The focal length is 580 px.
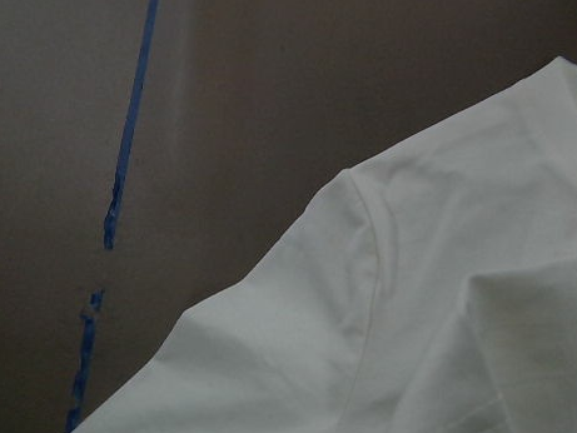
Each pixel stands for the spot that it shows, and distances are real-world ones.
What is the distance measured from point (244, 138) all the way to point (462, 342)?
0.728 feet

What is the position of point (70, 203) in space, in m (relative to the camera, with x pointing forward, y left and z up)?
(0.432, 0.159, 0.010)

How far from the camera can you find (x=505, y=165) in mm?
305

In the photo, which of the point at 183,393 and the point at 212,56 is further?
the point at 212,56

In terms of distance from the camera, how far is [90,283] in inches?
15.79

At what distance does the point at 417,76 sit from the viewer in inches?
13.57

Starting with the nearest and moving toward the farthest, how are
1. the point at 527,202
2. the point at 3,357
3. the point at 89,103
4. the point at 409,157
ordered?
the point at 527,202
the point at 409,157
the point at 3,357
the point at 89,103

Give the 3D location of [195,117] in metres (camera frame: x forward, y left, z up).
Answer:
(0.408, 0.064, 0.070)

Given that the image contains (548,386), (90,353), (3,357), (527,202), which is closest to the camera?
(548,386)

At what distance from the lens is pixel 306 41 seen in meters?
0.387

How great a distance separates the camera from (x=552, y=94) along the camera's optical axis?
306mm

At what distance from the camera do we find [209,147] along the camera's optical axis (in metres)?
0.394

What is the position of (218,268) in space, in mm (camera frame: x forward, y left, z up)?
(362, 43, -32)

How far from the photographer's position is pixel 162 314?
369 mm

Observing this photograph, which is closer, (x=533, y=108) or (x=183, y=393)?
(x=533, y=108)

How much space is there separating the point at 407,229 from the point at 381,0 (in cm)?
15.7

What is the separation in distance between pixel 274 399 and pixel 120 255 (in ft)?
0.495

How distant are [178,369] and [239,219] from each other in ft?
0.321

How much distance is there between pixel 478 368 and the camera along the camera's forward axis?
0.676 feet

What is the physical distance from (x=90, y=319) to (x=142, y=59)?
0.649ft

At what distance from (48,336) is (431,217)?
27.0 cm

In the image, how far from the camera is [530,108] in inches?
12.15

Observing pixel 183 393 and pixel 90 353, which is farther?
pixel 90 353
